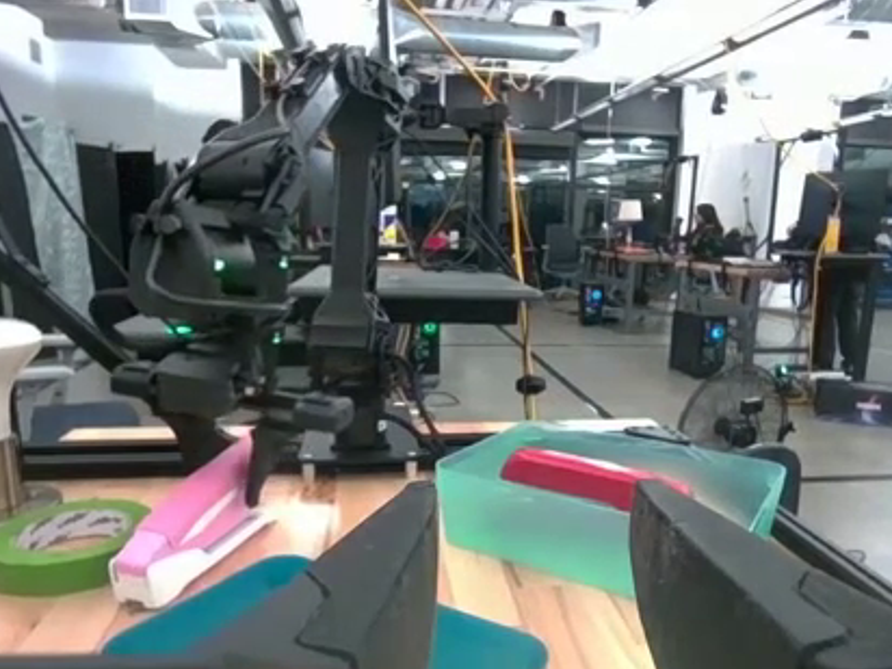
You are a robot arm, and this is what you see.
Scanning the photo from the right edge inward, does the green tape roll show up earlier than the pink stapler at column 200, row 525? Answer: no
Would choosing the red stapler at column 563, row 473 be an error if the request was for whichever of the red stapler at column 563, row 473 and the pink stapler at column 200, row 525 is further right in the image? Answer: no
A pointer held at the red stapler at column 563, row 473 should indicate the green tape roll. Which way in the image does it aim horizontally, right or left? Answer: left
